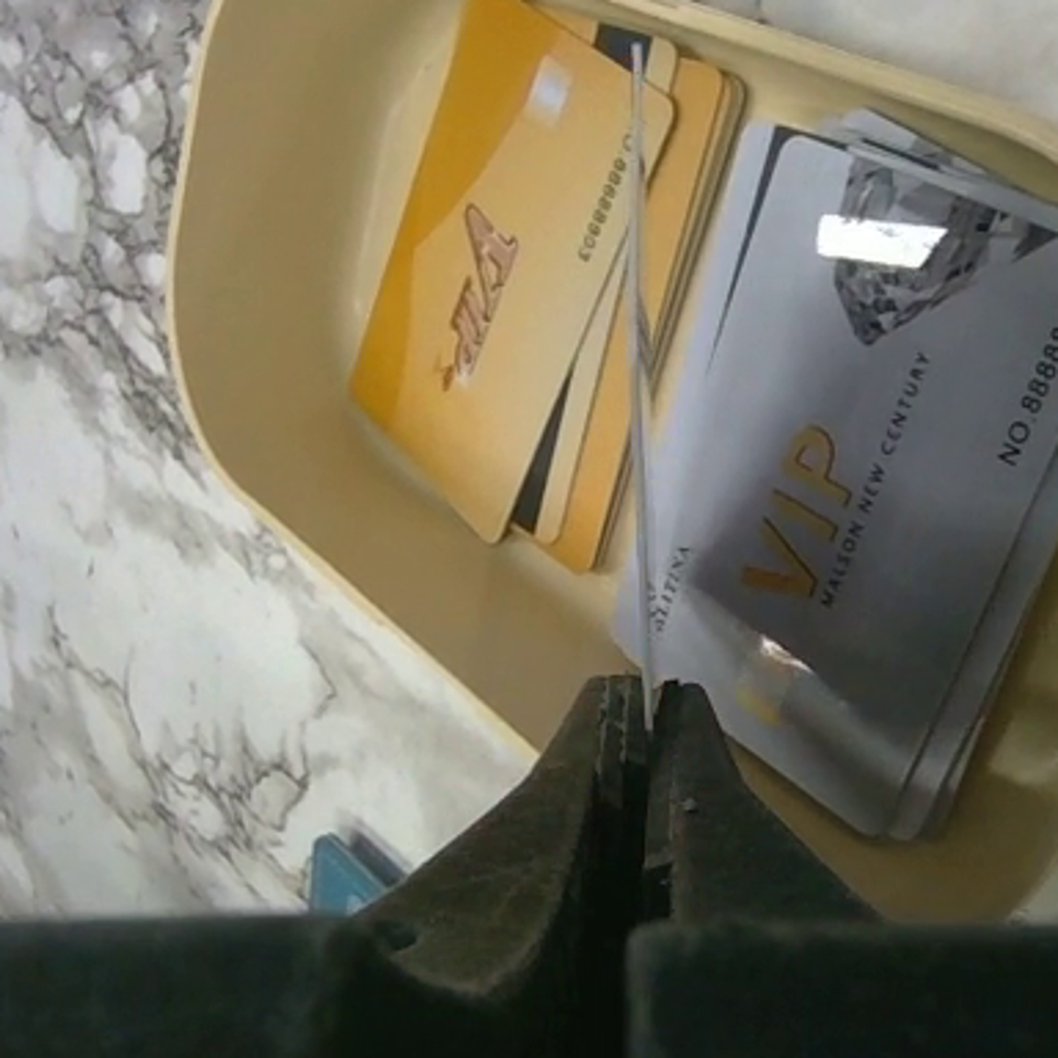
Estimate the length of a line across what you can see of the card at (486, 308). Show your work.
Actual size ≈ 8.4 cm
Endpoints: (433, 482), (570, 35)
Apparent size = sqrt((570 - 433)^2 + (482 - 35)^2) = 468 px
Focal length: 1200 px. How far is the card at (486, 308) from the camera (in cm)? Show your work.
Distance from the camera = focal length * actual size / apparent size = 1200 * 8.4 / 468 = 21.5 cm
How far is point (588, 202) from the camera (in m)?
0.195
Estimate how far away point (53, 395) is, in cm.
35.9
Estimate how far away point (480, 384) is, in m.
0.217
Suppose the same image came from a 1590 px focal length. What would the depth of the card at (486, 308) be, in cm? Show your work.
Distance from the camera = focal length * actual size / apparent size = 1590 * 8.4 / 468 = 28.5 cm
